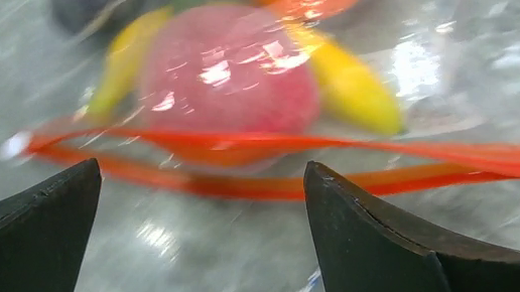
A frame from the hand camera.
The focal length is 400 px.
Operator: Dragging the yellow banana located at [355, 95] to the right in the image: toward the centre or away from the centre?
Robot: away from the centre
Operator: To move the yellow banana away from the middle of the image, do I slide it left or right?
Robot: right
